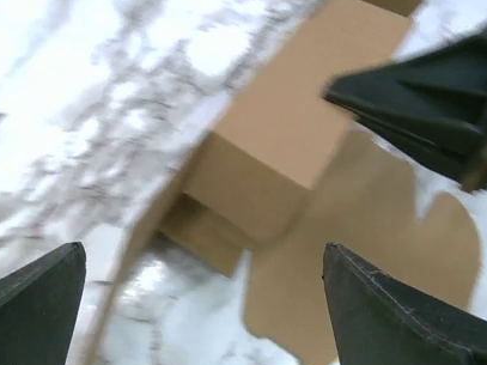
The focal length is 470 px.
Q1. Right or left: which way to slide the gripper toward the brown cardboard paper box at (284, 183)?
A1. right

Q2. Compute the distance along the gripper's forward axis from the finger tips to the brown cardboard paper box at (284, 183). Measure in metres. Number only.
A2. 0.070

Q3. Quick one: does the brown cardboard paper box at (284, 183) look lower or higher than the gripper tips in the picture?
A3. higher

